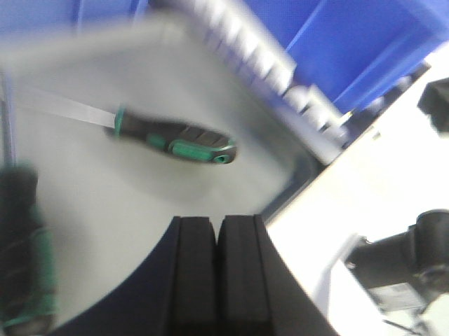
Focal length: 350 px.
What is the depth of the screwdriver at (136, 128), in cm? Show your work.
Actual size ≈ 18.6 cm
Edges: (17, 99), (235, 153)
Apparent size = √((235 - 17)² + (153 - 99)²) = 225 px
Depth = focal length · actual size / apparent size = 350 · 18.6 / 225 = 28.9 cm
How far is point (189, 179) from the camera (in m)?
0.31
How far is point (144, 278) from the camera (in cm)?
7.9
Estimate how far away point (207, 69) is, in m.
0.41
